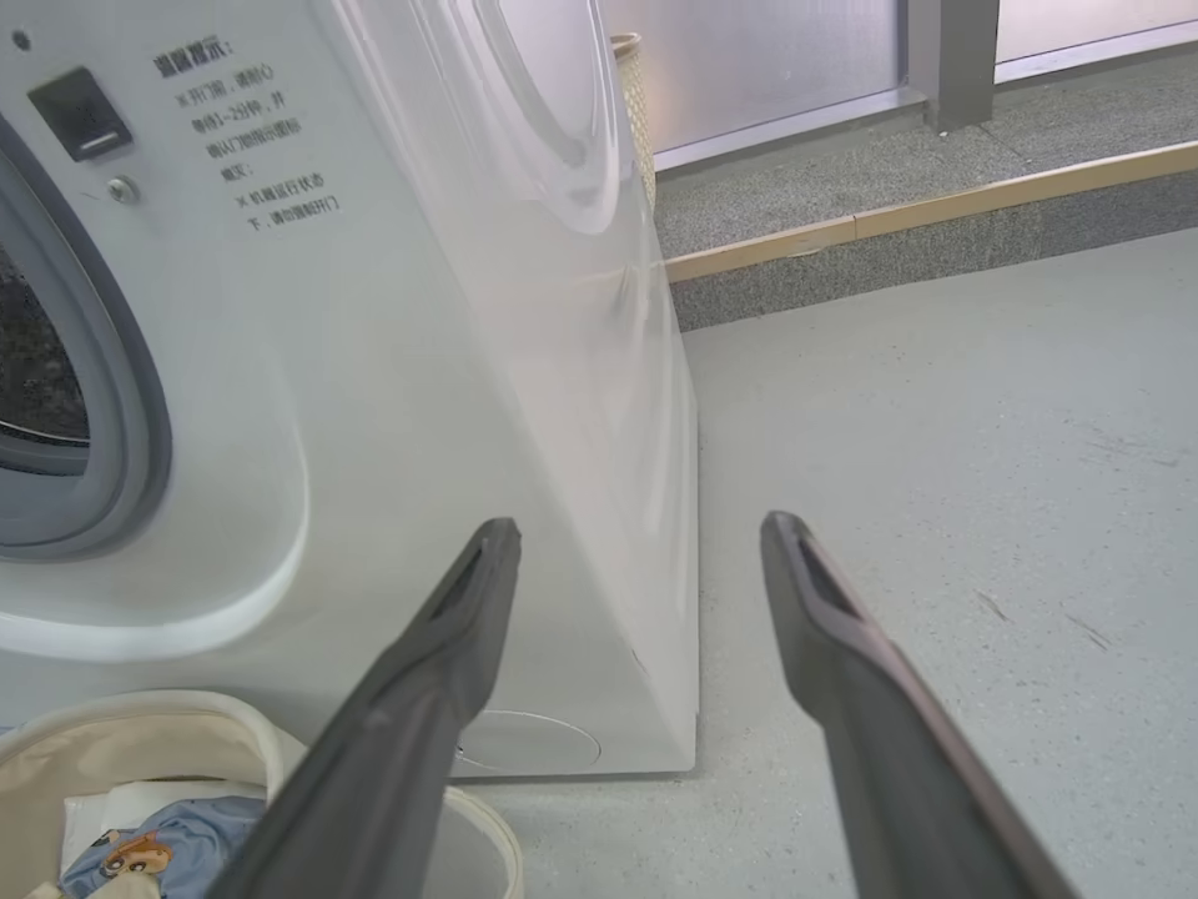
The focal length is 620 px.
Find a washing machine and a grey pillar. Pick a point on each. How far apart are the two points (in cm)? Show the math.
Washing machine: at (262, 335), depth ~ 20.2 cm
Grey pillar: at (939, 39), depth ~ 87.1 cm
Difference in the image plane ~ 79.3 cm
Depth difference = 87.1 - 20.2 = 66.9 cm
Distance = sqrt(difference in the image plane**2 + depth difference**2) = sqrt(79.3**2 + 66.9**2) = 103.8 cm
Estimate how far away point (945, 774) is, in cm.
6.2
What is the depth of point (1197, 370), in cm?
61.5
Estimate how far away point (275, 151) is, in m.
0.16
